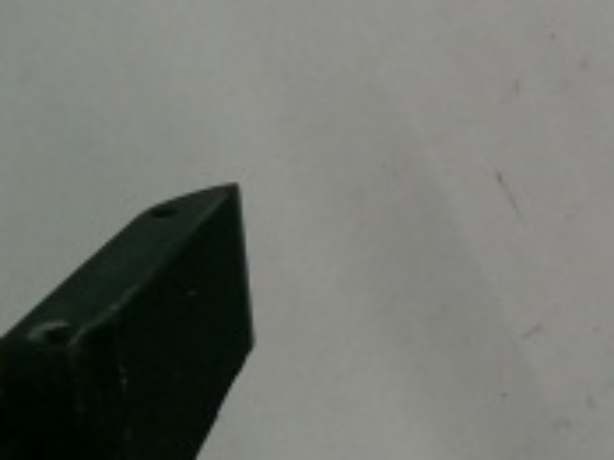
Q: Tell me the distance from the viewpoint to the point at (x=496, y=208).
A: 21.4 centimeters
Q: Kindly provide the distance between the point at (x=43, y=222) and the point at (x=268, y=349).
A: 6.9 centimeters
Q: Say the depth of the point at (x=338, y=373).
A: 21.6 centimeters
